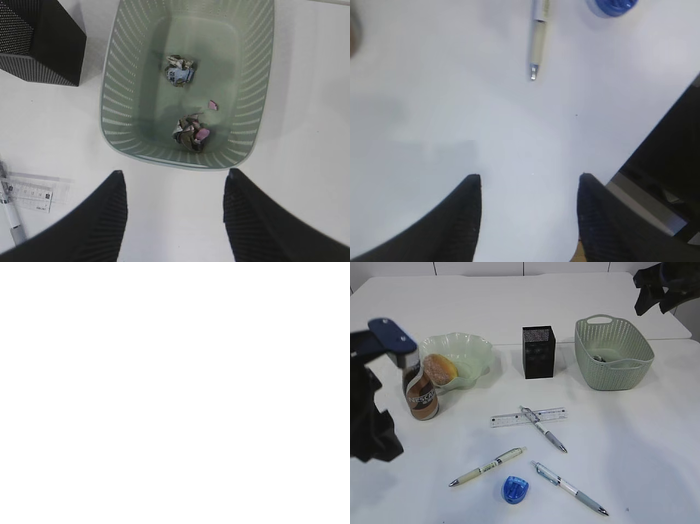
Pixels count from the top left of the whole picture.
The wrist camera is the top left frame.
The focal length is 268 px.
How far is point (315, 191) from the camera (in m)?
0.324
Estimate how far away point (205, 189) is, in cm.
32.8
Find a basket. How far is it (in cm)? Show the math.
Pixel: (113, 88)
Edges: (103, 71), (267, 88)
Apparent size = sqrt((267 - 103)^2 + (88 - 71)^2) = 165 px
Physical size ≈ 15.7 cm
Depth = focal length * physical size / apparent size = 268 * 15.7 / 165 = 25.5 cm
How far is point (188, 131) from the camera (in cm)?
31.0
